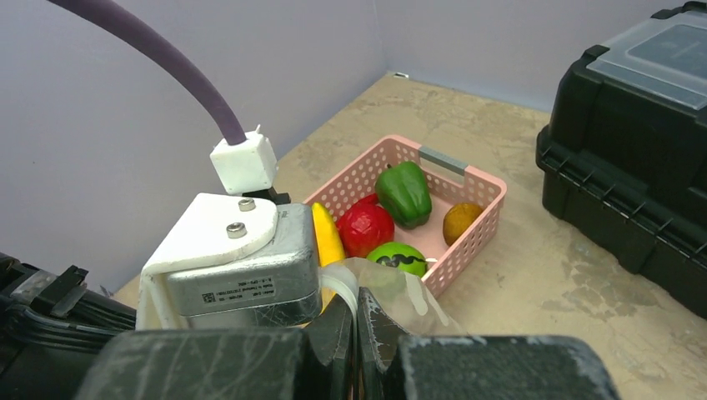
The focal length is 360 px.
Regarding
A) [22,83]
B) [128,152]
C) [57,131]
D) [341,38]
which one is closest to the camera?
[22,83]

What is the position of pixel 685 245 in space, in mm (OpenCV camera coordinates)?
(283, 36, 311)

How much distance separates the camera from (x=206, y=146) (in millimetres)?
636

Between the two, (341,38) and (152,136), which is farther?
(341,38)

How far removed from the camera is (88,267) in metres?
0.577

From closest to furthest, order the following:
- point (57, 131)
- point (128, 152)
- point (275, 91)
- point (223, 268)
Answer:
point (223, 268), point (57, 131), point (128, 152), point (275, 91)

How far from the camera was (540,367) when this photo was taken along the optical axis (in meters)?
0.032

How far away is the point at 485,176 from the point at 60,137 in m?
0.569

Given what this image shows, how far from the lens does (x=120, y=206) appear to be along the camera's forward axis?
0.574 meters

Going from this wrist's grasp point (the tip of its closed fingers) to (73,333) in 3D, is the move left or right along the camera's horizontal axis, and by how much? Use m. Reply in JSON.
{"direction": "left", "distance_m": 0.097}

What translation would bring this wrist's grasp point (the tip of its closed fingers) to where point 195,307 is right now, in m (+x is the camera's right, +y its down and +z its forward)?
(-0.043, -0.007, -0.047)

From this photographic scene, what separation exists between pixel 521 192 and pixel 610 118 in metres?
0.202

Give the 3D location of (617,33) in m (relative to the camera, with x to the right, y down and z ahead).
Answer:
(0.360, -0.239, 0.500)

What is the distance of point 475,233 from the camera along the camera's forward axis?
43.5 cm

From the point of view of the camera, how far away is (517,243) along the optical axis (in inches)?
18.72

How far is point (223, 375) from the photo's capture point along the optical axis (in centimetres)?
3.1

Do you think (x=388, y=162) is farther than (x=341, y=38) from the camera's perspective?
No

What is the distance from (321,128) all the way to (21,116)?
471mm

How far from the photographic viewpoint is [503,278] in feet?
1.470

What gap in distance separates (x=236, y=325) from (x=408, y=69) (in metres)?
0.811

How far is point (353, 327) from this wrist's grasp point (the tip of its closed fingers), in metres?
0.047

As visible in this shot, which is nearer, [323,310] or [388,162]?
[323,310]

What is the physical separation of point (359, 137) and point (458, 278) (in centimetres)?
36.3

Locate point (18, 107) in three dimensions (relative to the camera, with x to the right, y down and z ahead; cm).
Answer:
(-42.5, -12.0, 44.6)

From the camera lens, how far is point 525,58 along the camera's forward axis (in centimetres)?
61.6

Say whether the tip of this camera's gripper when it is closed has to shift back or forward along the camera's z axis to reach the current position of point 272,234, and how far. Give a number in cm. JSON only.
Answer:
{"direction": "back", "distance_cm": 4.0}

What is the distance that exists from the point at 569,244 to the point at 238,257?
1.533 ft
